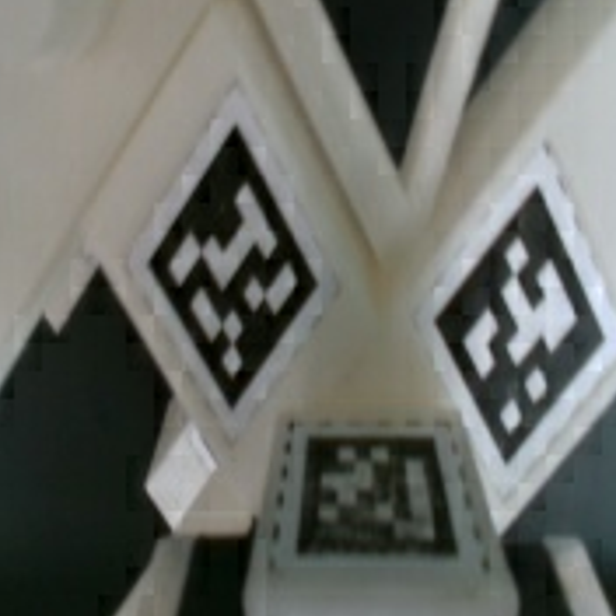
Query: What's the 3D distance the point at (173, 246) to the point at (257, 453) in mm?
Result: Estimated: 25 millimeters.
Query: Work out how far the point at (309, 159) is from the camera's viewpoint. Answer in mm.
Result: The depth is 92 millimeters.
Query: Next, the distance between the point at (302, 145) and the point at (372, 404). Answer in mm.
Result: Around 28 millimeters, point to point.
Query: From where this photo was taken, how far away is the point at (257, 453) in mm?
Result: About 98 millimeters.
